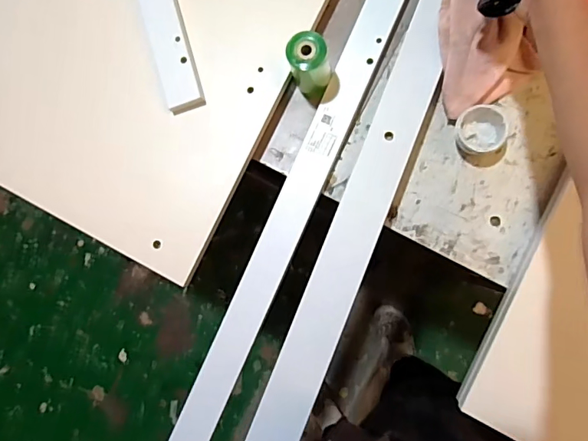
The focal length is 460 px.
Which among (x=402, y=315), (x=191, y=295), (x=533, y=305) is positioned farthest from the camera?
(x=191, y=295)

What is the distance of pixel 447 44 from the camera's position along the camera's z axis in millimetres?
539

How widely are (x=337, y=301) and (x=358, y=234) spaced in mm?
83

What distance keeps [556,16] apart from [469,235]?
0.883 ft

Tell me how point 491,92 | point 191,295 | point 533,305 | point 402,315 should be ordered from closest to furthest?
1. point 533,305
2. point 491,92
3. point 402,315
4. point 191,295

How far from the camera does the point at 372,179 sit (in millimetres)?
560

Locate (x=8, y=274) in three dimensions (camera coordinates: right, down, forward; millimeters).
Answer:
(-844, 155, 1378)

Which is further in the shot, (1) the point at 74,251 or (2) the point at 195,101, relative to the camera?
(1) the point at 74,251

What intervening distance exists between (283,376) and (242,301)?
0.107 metres

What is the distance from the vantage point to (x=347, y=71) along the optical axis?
0.600m

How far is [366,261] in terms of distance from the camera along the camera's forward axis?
552 mm

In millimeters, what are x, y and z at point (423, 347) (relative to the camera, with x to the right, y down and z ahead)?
(333, 323, 1217)

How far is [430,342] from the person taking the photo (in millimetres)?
1214

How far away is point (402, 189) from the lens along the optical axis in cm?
59.4

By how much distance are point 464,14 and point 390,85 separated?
0.372 ft

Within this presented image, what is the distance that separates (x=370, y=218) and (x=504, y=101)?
0.232 meters

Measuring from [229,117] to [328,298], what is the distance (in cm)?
26.3

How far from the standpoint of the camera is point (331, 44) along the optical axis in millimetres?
627

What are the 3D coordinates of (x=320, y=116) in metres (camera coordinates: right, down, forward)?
(0.036, -0.138, 0.604)

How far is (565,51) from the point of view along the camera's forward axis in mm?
381

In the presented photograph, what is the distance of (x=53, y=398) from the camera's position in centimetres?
133.9

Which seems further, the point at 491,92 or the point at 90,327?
the point at 90,327

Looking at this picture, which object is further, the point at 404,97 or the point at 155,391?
the point at 155,391
